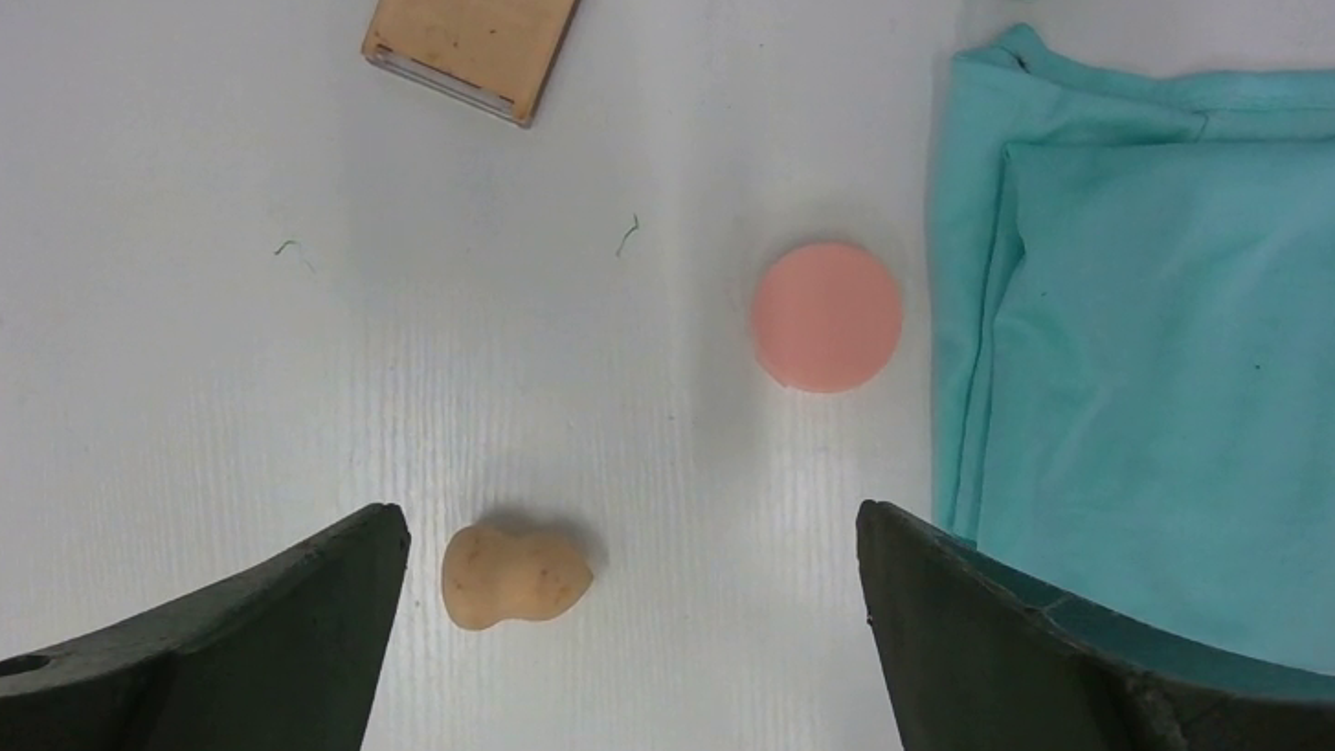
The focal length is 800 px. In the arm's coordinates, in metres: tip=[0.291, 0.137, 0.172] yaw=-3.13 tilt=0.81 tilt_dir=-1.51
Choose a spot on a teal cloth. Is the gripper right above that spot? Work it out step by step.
Teal cloth: pixel (1174, 215)
Going straight down, the gripper lands at: (653, 440)
Gap right in the image ≈ 0.181 m
Gap up in the image ≈ 0.081 m
Image right, in the arm's axes = (cos(yaw), sin(yaw)) = (cos(-3.13), sin(-3.13)) = (-1.000, -0.012)
Image up, in the arm's axes = (-sin(yaw), cos(yaw)) = (0.012, -1.000)
Move = gap right * image right + gap up * image up = 0.181 * (-1.000, -0.012) + 0.081 * (0.012, -1.000) = (-0.180, -0.083) m
Goal = tip + move = (0.291, 0.137) + (-0.180, -0.083) = (0.111, 0.054) m
Length of the move = sqrt((-0.180)^2 + (-0.083)^2) = 0.198 m
Lined up (within 0.02 m)? 0.198 >= 0.02, so no
